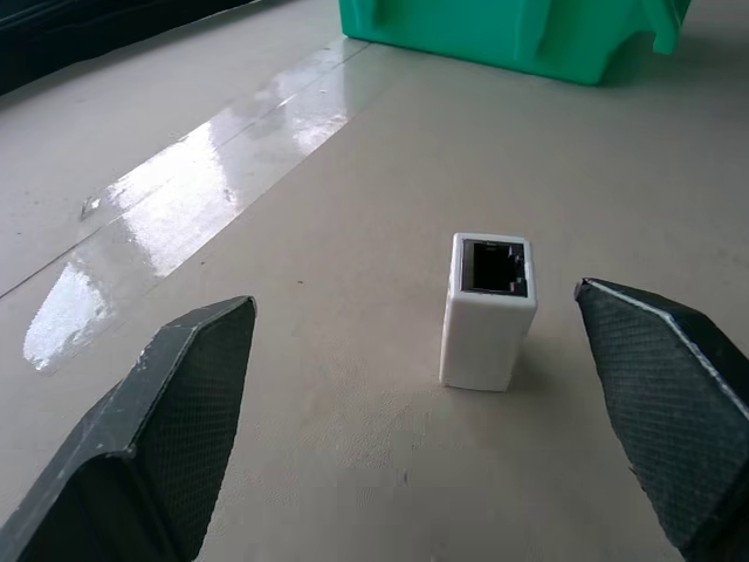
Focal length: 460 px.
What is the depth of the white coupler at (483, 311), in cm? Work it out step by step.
Physical size ≈ 1.7 cm
Endpoints: (446, 307), (532, 317)
Size in the image = √((532 − 446)² + (317 − 307)²) = 87 px
Distance = focal length × physical size / size in the image = 460 × 1.7 / 87 = 9.0 cm
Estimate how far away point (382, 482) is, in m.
0.103
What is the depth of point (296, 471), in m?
0.106
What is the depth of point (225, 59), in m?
0.283
